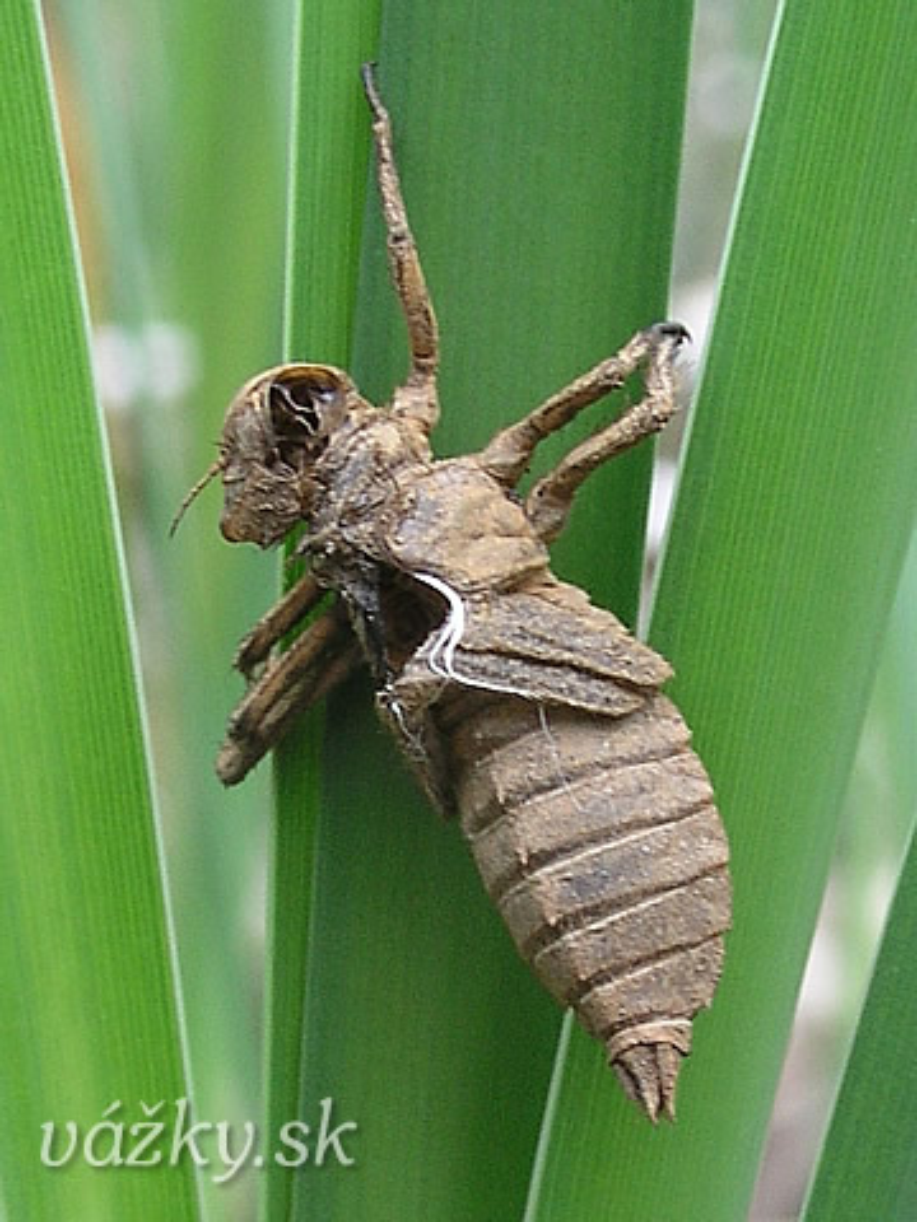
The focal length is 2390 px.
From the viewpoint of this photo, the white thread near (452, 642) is 7.1 centimeters away.
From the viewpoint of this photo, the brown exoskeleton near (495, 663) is 7.1 centimeters away.
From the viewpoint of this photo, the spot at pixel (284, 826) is 7.2 centimeters away.
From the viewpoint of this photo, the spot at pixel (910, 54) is 6.1 centimeters away.
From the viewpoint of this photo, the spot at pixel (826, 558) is 6.5 centimeters away.
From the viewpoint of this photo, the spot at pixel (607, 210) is 6.7 centimeters away.
